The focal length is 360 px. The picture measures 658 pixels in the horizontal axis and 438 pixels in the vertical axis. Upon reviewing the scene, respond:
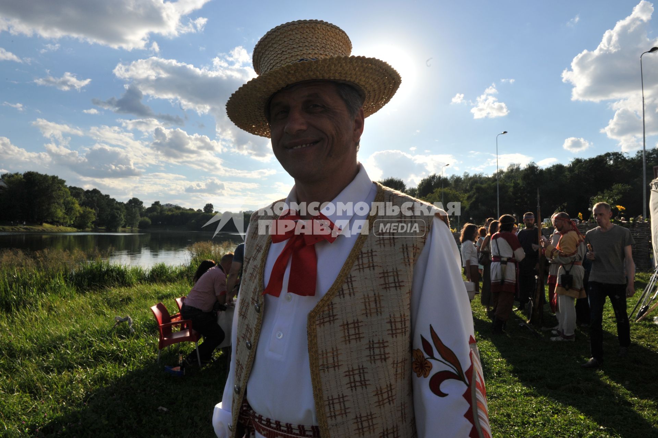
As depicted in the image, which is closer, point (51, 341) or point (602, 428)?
point (602, 428)

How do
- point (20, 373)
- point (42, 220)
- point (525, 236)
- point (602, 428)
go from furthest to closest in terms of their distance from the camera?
point (42, 220), point (525, 236), point (20, 373), point (602, 428)

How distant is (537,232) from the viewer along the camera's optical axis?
669 centimetres

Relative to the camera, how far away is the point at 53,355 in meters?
4.76

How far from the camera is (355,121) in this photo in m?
1.47

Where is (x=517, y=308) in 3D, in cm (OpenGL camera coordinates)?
(399, -190, -770)

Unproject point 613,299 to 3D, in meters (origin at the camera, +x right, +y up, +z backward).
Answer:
(3.59, -1.02, -4.59)

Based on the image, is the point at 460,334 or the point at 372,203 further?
the point at 372,203

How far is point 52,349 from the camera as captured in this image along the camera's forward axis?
5059mm

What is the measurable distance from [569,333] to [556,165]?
59.4 meters

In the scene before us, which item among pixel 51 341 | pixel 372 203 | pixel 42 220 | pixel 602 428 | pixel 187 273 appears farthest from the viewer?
pixel 42 220

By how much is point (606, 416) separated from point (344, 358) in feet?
12.3

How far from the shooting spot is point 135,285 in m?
10.7

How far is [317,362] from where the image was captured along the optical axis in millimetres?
1074

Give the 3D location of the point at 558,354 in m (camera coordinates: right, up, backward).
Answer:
(3.17, -1.87, -5.03)

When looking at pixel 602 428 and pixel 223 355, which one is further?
pixel 223 355

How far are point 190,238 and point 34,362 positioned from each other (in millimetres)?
45814

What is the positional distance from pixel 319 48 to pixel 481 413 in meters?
1.35

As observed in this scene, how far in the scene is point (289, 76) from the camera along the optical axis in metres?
1.37

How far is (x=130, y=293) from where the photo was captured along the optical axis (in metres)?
9.11

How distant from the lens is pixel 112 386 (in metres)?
3.98

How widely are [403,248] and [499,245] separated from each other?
5.49m

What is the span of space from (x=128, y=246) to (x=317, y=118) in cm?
3734
